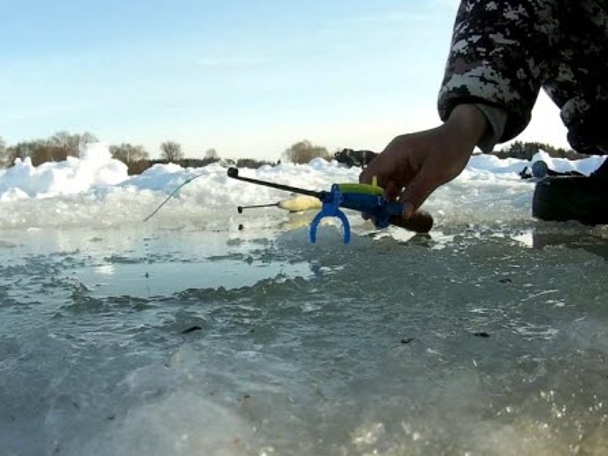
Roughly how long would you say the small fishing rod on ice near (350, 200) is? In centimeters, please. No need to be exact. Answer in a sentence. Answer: The real-world length of the small fishing rod on ice near (350, 200) comes to approximately 23 cm.
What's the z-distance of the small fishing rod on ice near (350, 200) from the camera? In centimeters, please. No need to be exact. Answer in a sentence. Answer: The camera is separated from the small fishing rod on ice near (350, 200) by 97 cm.
